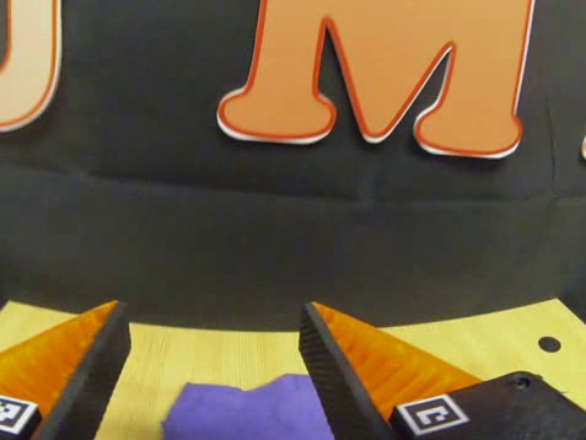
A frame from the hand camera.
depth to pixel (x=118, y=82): 36 cm
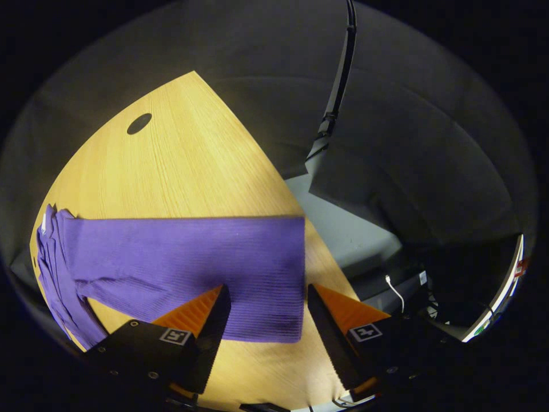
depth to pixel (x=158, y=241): 14 cm
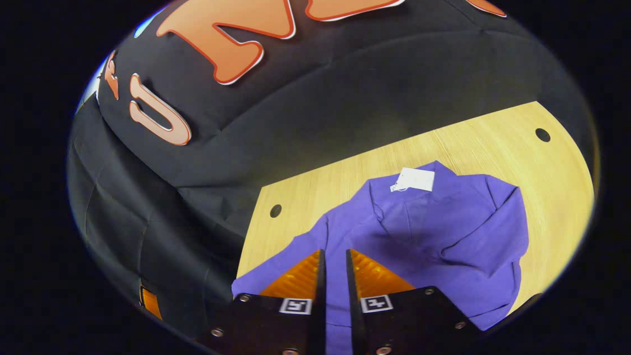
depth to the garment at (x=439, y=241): 24 cm
